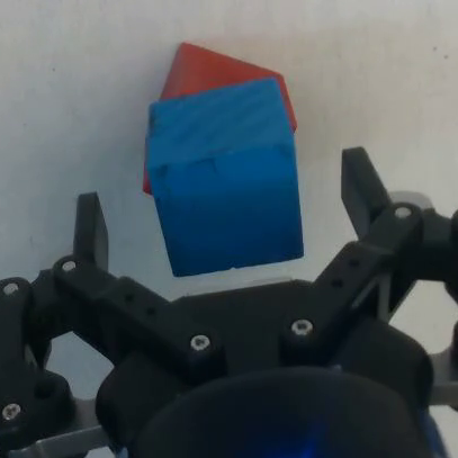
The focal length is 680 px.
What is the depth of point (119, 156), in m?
0.337
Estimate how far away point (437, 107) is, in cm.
31.5
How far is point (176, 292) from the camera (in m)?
0.393
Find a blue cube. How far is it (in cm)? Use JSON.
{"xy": [219, 145], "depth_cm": 22.3}
